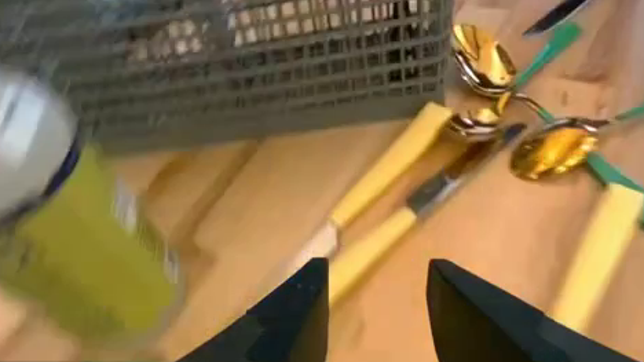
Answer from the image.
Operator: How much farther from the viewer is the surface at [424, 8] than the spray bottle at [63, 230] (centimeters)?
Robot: 10.0
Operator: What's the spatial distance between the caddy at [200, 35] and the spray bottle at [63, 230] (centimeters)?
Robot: 15.6
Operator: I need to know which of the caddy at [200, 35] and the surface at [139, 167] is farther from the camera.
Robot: surface at [139, 167]
